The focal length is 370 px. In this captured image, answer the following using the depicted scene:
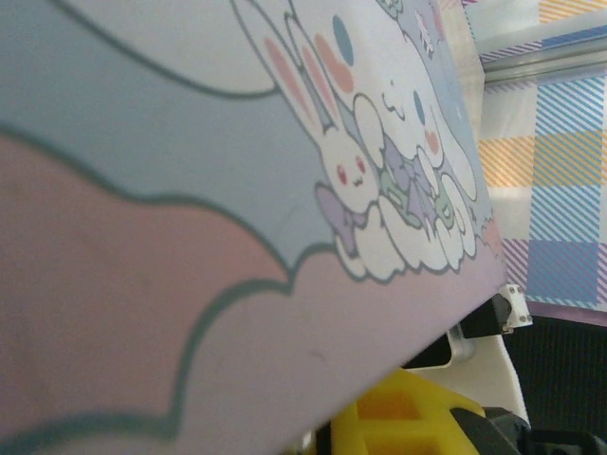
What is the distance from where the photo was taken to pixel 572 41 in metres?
0.564

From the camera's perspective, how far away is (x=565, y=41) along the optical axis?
1.856ft

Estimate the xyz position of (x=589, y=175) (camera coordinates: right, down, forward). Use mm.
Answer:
(455, -83, 575)

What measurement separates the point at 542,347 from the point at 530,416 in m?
0.075

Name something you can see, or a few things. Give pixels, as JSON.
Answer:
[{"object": "tin", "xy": [190, 190]}]

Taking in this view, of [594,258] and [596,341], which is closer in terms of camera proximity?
[596,341]

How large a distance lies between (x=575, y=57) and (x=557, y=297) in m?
0.384

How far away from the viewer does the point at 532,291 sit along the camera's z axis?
1.915ft

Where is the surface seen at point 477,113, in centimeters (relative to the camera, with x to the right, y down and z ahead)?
(29.1, -18.8, 60.0)

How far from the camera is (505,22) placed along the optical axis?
542mm

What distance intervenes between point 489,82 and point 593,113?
0.167 meters

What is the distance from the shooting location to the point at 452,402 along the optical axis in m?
0.064

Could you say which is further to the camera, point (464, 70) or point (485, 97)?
point (485, 97)

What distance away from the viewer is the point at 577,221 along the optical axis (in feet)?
1.872

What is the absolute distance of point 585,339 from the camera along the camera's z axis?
1.271 feet

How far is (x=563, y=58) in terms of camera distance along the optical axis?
1.967 feet

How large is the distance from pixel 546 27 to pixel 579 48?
0.267 feet

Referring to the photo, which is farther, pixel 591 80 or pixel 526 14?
pixel 591 80
